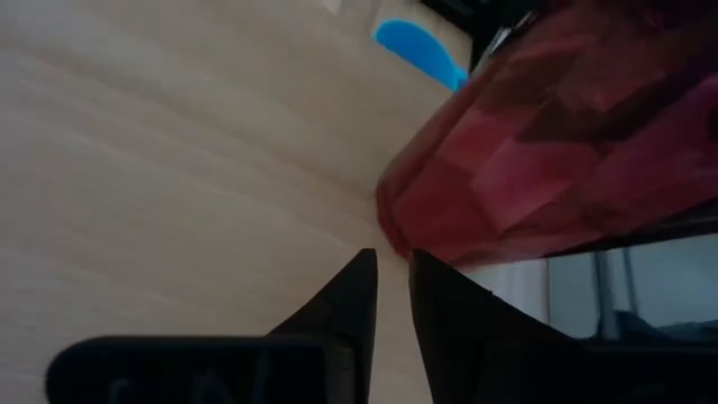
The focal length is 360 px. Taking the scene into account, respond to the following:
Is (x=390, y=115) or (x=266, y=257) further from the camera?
(x=390, y=115)

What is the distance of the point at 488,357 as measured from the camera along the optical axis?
0.06 metres

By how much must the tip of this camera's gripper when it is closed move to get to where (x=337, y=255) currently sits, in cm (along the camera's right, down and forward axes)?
(-2.2, 0.4, 6.3)

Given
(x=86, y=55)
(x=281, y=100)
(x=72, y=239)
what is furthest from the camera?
(x=281, y=100)

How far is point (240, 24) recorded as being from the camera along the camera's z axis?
0.19 m

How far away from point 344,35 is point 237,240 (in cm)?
15.2

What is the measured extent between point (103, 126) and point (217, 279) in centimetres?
7.4

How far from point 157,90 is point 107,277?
8.1 centimetres

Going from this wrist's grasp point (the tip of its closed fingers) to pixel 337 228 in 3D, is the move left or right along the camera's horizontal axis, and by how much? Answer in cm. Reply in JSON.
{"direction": "left", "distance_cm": 2.2}

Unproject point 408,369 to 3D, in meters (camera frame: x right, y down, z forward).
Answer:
(0.022, 0.077, 0.170)

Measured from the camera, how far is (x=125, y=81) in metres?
0.15

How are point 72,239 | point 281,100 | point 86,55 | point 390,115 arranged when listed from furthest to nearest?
point 390,115 > point 281,100 > point 86,55 > point 72,239

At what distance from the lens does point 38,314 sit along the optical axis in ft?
0.37

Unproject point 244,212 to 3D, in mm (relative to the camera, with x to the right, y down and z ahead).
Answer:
(-51, 3, 157)

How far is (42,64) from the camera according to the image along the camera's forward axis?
137 mm

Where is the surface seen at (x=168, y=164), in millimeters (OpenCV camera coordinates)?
(-79, -17, 148)

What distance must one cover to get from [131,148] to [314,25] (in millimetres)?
132

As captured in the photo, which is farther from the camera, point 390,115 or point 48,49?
point 390,115

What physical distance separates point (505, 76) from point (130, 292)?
14.4 cm

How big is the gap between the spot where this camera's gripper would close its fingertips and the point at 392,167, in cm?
7.8

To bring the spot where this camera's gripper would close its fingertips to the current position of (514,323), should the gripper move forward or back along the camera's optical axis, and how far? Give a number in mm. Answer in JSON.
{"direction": "back", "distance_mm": 48}

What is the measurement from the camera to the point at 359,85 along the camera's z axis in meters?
0.22

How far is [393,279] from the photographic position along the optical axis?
183 millimetres

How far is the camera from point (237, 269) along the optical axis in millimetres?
147

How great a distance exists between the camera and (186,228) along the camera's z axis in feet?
0.47

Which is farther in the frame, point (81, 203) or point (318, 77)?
point (318, 77)

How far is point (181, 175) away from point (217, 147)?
2.1 centimetres
